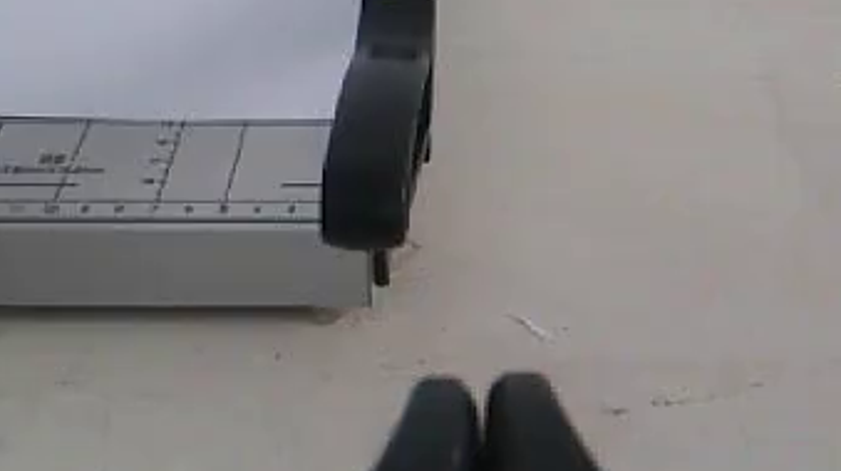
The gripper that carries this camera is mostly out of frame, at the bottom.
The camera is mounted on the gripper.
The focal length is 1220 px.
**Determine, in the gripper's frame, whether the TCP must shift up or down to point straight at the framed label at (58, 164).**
Down.

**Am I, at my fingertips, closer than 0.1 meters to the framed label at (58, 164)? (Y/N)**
N.

